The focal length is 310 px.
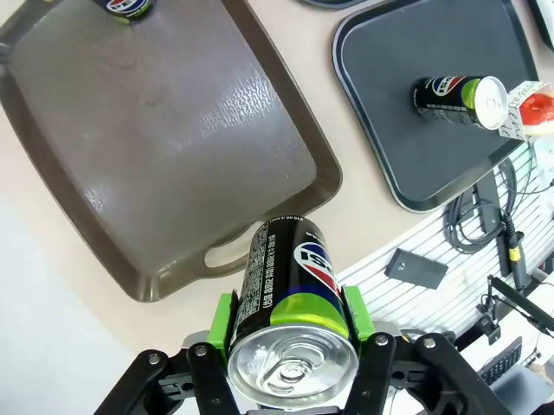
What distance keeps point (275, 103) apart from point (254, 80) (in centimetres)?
3.3

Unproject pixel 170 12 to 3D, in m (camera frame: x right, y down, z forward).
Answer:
(-0.116, -0.218, 0.257)

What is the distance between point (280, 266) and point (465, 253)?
665mm

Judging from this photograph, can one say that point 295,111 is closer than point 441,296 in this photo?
Yes

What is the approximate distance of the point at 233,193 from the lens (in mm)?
342

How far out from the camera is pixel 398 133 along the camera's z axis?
35.2 cm

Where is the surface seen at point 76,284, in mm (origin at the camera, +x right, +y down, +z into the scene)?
(-275, 80, 349)

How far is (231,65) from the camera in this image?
0.291 m

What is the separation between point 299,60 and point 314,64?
0.055ft

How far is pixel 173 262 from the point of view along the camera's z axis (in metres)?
0.359

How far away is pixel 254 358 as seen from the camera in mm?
106

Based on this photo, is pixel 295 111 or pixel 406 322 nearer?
pixel 295 111

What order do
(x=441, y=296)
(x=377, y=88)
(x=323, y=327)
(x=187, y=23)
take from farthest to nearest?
(x=441, y=296), (x=377, y=88), (x=187, y=23), (x=323, y=327)

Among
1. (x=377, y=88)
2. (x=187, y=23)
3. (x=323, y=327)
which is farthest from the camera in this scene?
(x=377, y=88)

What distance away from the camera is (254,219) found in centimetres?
35.7

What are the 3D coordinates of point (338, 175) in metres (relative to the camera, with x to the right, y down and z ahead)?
(0.060, -0.052, 0.334)

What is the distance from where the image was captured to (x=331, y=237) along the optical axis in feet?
1.276

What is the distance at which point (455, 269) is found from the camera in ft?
2.158

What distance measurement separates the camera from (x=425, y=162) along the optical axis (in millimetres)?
373

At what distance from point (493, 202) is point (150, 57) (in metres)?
0.708

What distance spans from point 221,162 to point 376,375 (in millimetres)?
284

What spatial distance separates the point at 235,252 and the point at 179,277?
0.245 ft

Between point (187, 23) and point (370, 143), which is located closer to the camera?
point (187, 23)
